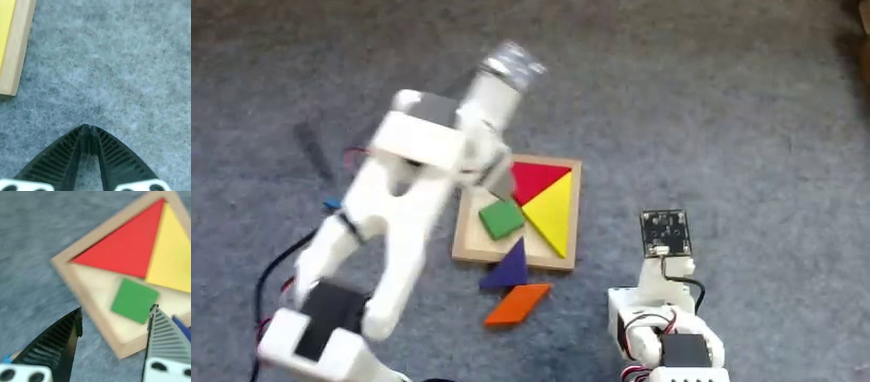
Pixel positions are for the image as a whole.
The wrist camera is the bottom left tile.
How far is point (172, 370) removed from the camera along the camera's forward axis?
0.233 ft

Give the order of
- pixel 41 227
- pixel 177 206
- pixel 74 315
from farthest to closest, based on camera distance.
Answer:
pixel 41 227 > pixel 177 206 > pixel 74 315

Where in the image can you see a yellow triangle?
(176, 262)

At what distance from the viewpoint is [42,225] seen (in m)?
0.166

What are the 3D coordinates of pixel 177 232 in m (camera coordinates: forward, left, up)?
(0.150, -0.067, 0.044)

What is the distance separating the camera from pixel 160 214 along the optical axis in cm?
14.8

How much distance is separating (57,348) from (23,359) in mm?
17

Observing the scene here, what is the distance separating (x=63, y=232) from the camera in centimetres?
16.6

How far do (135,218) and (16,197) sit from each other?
108 mm

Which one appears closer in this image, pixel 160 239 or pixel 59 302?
pixel 160 239

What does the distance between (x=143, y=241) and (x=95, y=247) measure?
0.041 m

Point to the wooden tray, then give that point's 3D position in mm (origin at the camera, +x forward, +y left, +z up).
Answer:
[64,266], at (166, 29, 18)

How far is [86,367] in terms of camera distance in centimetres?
19.8

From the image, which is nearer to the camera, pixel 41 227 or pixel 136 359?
pixel 41 227

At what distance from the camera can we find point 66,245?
0.555 feet

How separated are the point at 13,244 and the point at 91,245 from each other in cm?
7.7

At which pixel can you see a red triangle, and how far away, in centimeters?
(127, 246), 15.6 centimeters

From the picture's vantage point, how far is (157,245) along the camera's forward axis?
154 millimetres

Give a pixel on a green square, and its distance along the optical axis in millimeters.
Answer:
(134, 300), 166 millimeters

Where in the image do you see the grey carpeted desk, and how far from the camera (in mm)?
(5, 250), 175 mm

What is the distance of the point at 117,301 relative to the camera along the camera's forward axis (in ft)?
0.552

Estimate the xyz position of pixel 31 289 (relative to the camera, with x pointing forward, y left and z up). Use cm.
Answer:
(18.2, 6.5, -0.3)
